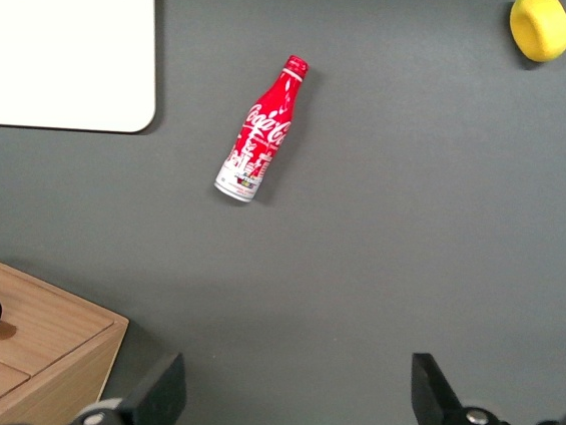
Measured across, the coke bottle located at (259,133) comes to 5.1 cm.
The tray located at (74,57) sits 50.3 cm from the camera.
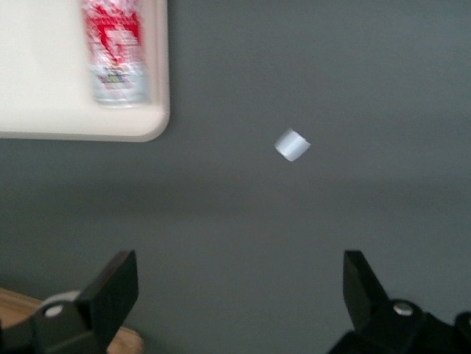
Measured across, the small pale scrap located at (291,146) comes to 3.1 cm.
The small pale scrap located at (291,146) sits 39.6 cm from the camera.
